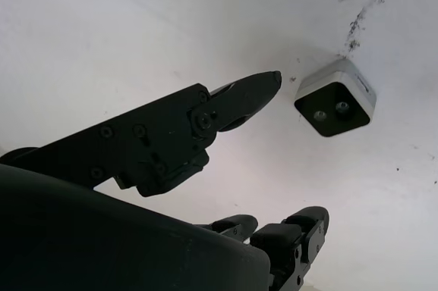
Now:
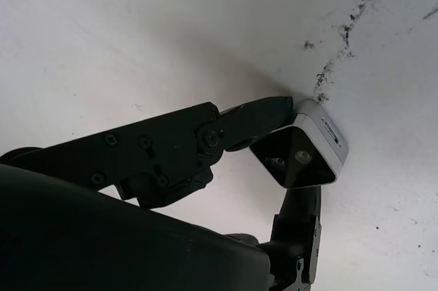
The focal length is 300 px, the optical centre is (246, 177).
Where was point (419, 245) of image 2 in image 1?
[435, 182]
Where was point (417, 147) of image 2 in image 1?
[436, 81]
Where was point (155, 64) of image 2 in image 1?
[201, 29]
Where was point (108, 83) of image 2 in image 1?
[151, 54]
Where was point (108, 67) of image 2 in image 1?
[152, 37]
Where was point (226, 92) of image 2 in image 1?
[266, 50]
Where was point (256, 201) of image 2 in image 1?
[285, 158]
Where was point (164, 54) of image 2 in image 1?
[210, 19]
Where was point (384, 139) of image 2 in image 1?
[407, 78]
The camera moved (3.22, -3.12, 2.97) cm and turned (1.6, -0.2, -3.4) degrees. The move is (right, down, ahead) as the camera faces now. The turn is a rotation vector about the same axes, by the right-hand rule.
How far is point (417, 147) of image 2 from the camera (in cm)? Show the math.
Match in image 1: (436, 81)
Lens distortion: small
Corrected for the turn = (436, 81) rotated by (-1.6, 0.2, 3.4) degrees = (441, 101)
Disparity in y = 101 - 147 = -46 px
Pixels from centre = 101 - 177 = -76 px
Depth = (focal length · move down - pixels from centre · move ahead) / disparity = (300 · (-3.12) - (-76) · 2.97) / (-46) = (-936 - (-225.72)) / (-46) = -710.28 / (-46) = 15.4 cm
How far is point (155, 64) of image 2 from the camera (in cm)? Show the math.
Match in image 1: (201, 29)
Lens distortion: small
Corrected for the turn = (201, 29) rotated by (-1.6, 0.2, 3.4) degrees = (211, 37)
Disparity in x = 211 - 155 = 56 px
Pixels from centre = 211 - 246 = -35 px
Depth = (focal length · move right - pixels from centre · move ahead) / disparity = (300 · 3.22 - (-35) · 2.97) / 56 = (966 - (-103.95)) / 56 = 1069.95 / 56 = 19.1 cm
